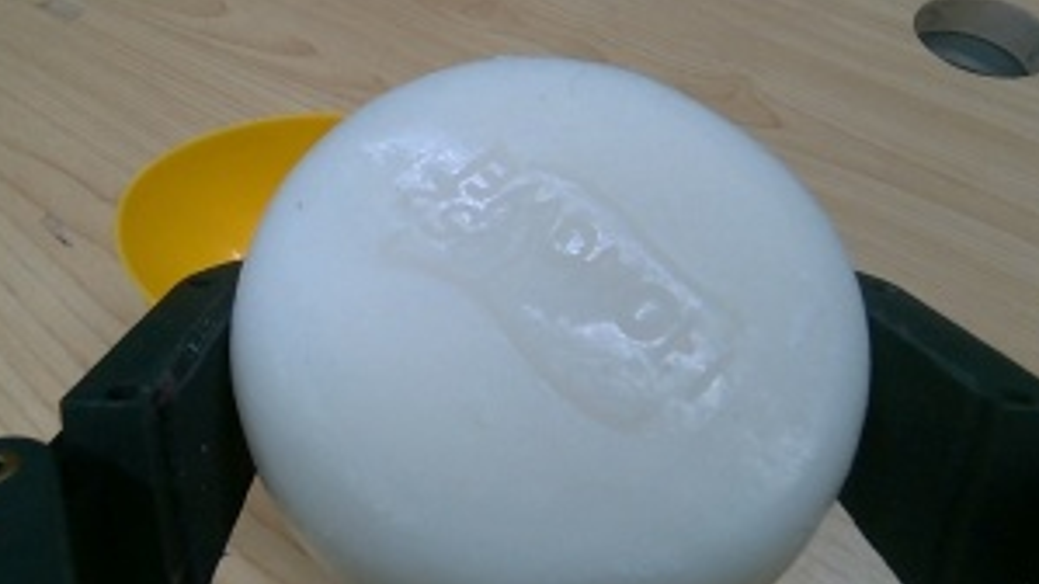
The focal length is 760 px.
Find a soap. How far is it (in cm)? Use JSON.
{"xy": [550, 345], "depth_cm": 7.0}
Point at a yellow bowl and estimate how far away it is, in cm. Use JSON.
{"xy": [196, 196], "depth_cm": 19.1}
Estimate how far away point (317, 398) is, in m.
0.07
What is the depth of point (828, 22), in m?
0.29
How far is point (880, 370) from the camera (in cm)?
8.1
